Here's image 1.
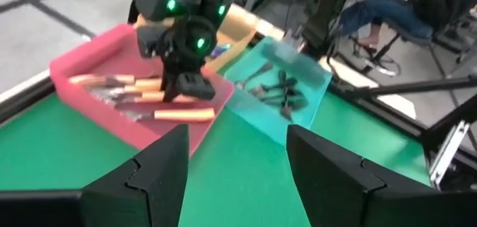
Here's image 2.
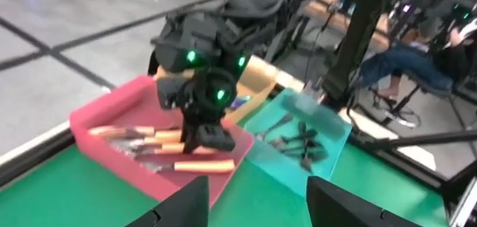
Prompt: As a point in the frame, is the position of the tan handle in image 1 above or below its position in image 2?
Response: Above

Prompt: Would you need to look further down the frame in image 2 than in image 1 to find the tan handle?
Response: Yes

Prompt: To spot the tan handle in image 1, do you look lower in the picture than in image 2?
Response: No

